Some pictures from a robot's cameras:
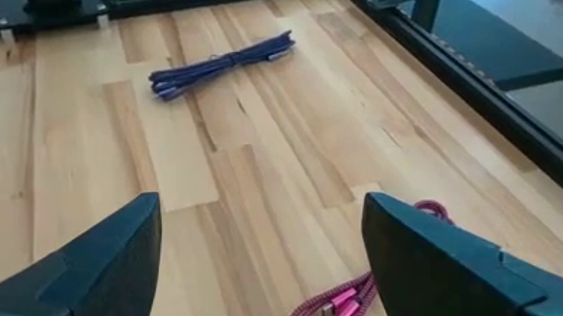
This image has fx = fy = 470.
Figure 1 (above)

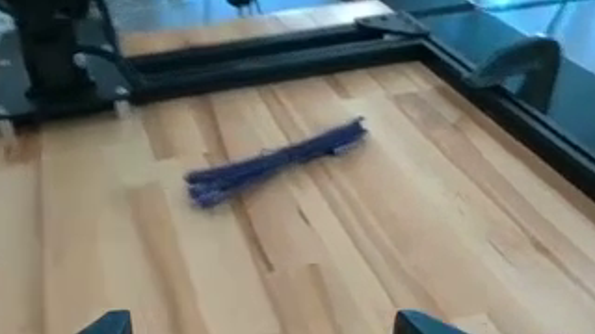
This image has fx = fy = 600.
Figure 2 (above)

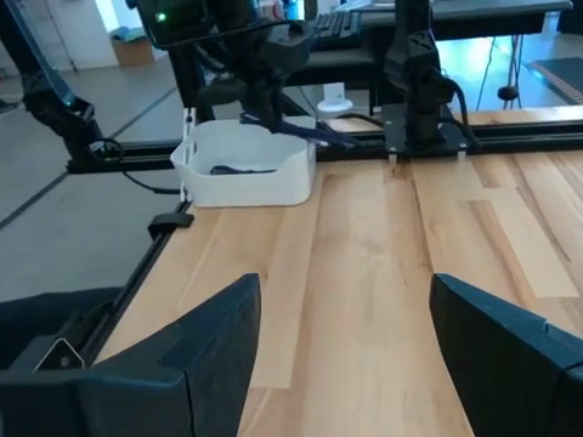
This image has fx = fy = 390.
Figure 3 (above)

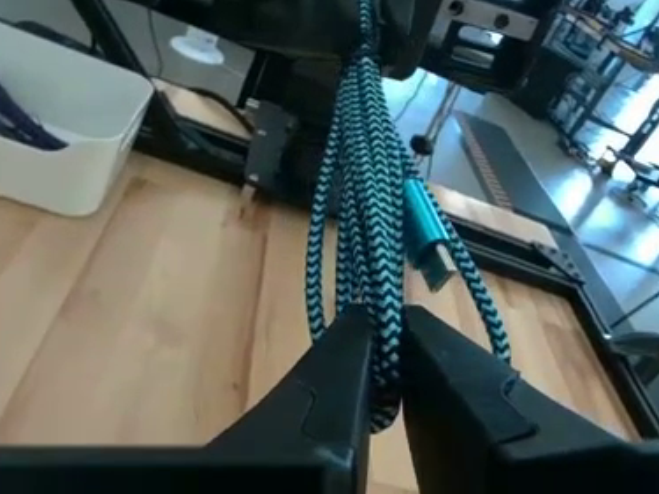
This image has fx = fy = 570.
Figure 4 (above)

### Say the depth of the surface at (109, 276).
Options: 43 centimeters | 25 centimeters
43 centimeters

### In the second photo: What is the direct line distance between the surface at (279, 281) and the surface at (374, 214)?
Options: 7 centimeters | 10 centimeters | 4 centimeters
10 centimeters

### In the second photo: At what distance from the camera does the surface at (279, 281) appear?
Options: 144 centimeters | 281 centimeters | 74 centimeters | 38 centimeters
38 centimeters

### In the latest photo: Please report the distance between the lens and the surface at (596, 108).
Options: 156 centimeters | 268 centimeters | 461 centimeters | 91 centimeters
461 centimeters

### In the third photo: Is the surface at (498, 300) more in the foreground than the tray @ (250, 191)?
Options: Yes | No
Yes

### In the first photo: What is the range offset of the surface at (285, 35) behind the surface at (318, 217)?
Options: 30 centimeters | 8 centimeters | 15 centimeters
15 centimeters

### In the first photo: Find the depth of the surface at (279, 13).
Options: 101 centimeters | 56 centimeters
56 centimeters

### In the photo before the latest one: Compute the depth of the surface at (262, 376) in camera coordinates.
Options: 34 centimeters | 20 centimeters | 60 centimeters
34 centimeters

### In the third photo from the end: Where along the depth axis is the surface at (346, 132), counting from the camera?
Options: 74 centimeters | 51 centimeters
51 centimeters

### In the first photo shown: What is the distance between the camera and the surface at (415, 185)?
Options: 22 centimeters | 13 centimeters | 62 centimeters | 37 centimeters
37 centimeters

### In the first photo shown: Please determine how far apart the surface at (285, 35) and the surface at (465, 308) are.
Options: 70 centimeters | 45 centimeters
45 centimeters

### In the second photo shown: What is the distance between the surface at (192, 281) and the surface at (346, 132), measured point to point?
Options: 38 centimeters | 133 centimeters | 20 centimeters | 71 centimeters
20 centimeters

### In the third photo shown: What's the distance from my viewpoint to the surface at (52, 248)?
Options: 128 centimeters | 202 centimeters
202 centimeters

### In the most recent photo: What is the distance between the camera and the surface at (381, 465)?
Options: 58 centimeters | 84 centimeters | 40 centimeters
40 centimeters

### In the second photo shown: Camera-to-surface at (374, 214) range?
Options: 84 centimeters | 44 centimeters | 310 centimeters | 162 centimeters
44 centimeters

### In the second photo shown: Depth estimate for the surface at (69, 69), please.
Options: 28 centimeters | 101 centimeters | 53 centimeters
53 centimeters

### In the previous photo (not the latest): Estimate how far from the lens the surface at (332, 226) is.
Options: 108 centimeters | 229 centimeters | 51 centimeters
51 centimeters

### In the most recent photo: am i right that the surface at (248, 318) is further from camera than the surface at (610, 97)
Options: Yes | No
No

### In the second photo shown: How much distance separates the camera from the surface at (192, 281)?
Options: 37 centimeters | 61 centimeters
37 centimeters

